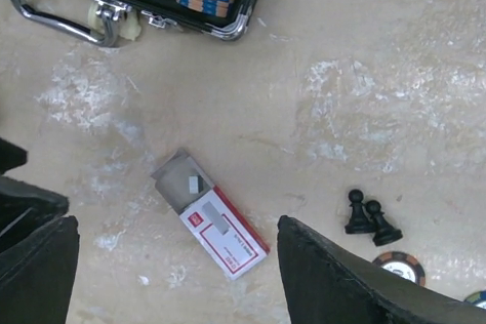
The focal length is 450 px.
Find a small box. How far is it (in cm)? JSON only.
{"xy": [224, 233], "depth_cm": 35.3}
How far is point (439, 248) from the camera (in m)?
0.323
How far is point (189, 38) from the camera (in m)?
0.355
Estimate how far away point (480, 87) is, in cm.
30.2
